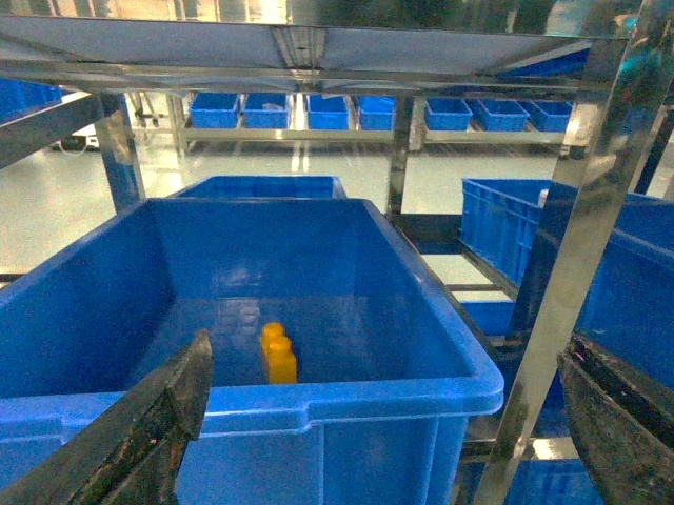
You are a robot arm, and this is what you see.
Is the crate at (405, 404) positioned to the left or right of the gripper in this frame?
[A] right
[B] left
A
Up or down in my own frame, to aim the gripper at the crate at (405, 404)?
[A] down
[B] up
A
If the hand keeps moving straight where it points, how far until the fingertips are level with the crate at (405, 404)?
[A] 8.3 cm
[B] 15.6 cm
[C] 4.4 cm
A
